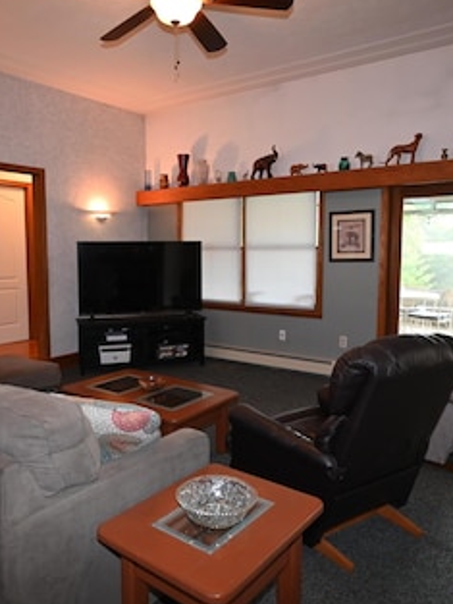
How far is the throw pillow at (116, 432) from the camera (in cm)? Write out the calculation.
Opposite edges: (59, 396), (152, 410)
Real size ≈ 35.8 cm
Size in pixels = √((152 − 59)² + (410 − 396)²) = 94 px
Focal length ≈ 480 px
Distance = focal length × real size ÷ size in pixels = 480 × 35.8 ÷ 94 = 182.8 cm
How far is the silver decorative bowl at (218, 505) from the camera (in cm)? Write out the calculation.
Opposite edges: (176, 498), (259, 498)
Real size ≈ 26.1 cm
Size in pixels = 259 − 176 = 83 px
Distance = focal length × real size ÷ size in pixels = 480 × 26.1 ÷ 83 = 150.9 cm
